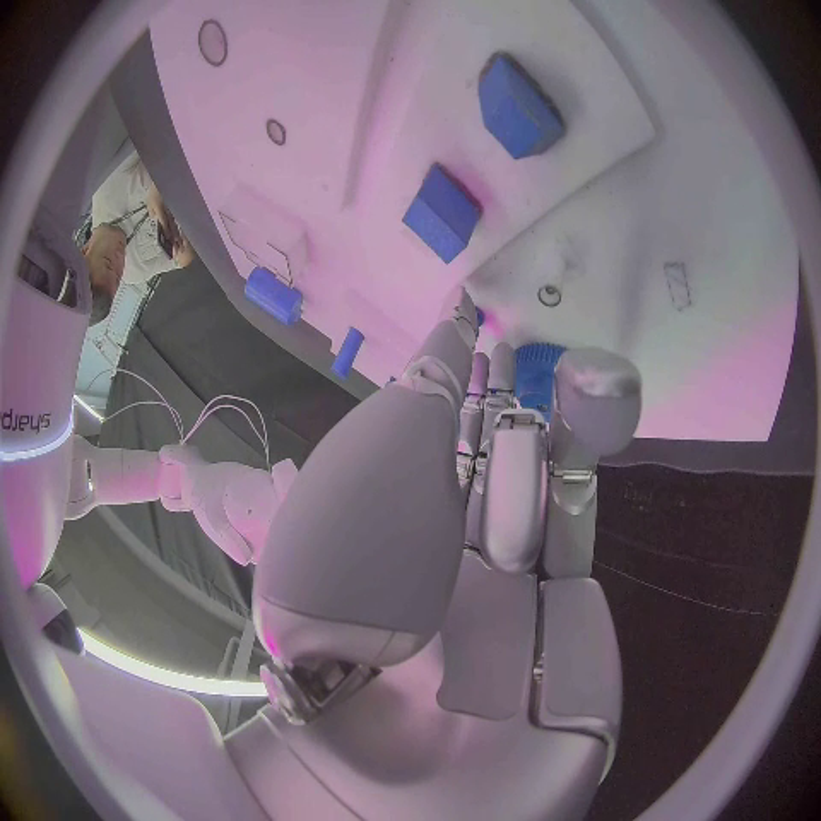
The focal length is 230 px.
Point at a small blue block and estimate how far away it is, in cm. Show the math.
Pixel: (443, 214)
Endpoints: (419, 191), (469, 239)
Span in the image = sqrt((469 - 419)^2 + (239 - 191)^2) = 69 px
Physical span ≈ 2.1 cm
Distance = focal length * physical span / span in the image = 230 * 2.1 / 69 = 7.0 cm
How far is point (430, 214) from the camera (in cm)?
6.4
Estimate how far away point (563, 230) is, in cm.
6.4
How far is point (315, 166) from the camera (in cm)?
8.0
